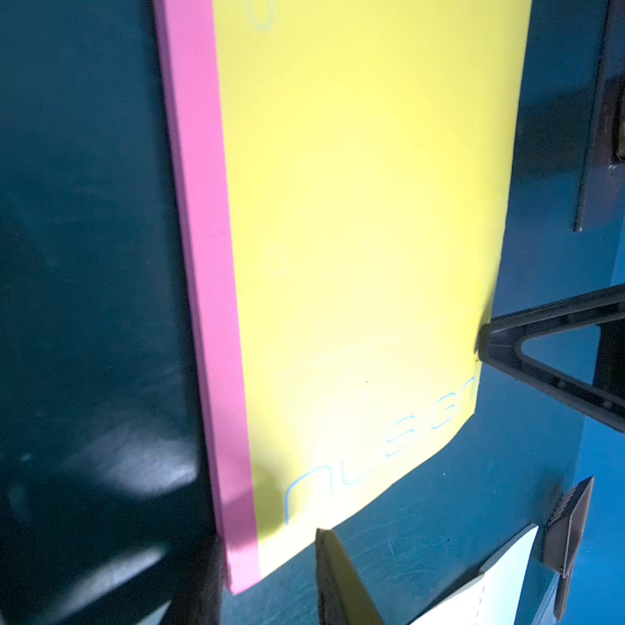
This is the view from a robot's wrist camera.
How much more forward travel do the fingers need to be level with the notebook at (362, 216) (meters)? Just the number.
0.039
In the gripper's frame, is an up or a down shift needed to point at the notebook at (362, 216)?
up
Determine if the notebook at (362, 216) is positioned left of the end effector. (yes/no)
no
